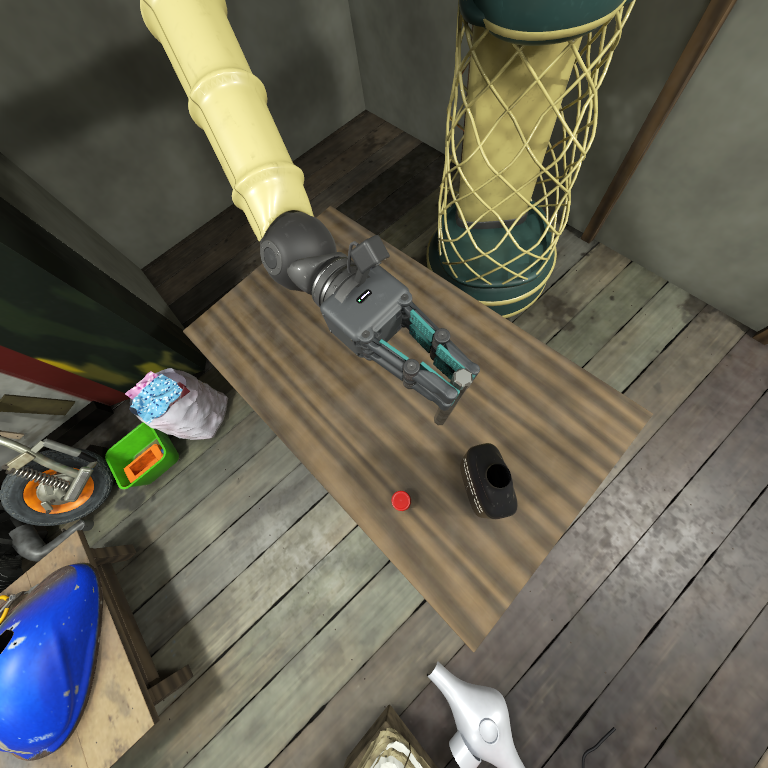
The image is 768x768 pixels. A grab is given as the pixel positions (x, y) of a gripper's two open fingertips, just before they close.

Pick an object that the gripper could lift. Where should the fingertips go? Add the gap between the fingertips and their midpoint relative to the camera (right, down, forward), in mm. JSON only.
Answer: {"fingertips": [[397, 515], [405, 487]], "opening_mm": 58, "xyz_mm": [36, 241, 669]}

